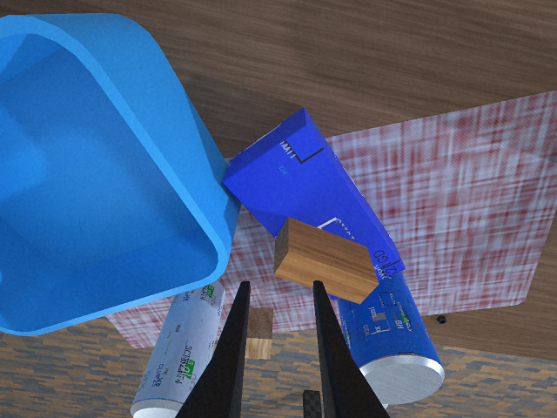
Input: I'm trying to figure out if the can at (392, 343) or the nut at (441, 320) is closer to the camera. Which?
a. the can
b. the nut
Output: a.
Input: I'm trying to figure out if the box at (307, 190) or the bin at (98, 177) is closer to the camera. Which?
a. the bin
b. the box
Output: b.
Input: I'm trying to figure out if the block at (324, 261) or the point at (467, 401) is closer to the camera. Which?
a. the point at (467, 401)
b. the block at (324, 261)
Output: b.
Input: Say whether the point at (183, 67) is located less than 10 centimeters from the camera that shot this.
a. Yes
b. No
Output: b.
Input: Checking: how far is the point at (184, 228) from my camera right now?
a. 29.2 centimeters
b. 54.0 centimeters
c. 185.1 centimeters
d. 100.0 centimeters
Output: a.
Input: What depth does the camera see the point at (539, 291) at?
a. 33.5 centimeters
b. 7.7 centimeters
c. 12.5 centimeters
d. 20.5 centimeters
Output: a.
